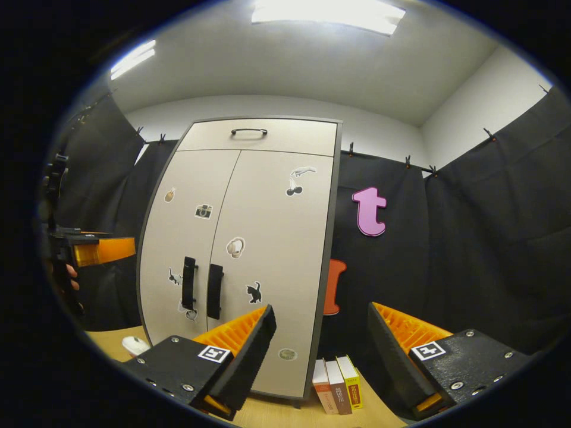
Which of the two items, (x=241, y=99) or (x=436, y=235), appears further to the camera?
(x=241, y=99)

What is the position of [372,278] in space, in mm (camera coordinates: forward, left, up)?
(848, -432, -378)

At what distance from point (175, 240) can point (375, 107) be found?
2.544 metres

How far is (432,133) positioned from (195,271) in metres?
2.608

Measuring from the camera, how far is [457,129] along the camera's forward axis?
114.6 centimetres

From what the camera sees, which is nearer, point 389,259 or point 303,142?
point 303,142

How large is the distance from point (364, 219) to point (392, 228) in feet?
0.562

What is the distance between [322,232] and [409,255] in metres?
0.731

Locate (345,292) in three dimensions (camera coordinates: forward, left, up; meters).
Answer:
(0.860, -0.291, -0.455)

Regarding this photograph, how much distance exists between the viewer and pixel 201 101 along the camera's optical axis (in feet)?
5.733

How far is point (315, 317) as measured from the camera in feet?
1.161

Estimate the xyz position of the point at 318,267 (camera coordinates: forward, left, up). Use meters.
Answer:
(0.391, -0.069, -0.130)

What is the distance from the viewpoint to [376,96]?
5.437 ft

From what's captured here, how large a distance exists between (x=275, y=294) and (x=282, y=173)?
33.4 centimetres

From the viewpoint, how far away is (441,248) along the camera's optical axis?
65.4cm

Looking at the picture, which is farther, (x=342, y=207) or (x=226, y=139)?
(x=342, y=207)

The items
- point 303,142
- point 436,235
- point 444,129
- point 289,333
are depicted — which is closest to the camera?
point 289,333

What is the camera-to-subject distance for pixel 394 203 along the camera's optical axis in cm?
98.2

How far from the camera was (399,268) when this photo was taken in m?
0.821

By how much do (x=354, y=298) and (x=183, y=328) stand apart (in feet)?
2.621

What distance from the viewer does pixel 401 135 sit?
69.86 inches

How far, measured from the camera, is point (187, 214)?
0.458 meters

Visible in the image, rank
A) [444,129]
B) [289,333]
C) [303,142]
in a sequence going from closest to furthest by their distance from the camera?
1. [289,333]
2. [303,142]
3. [444,129]
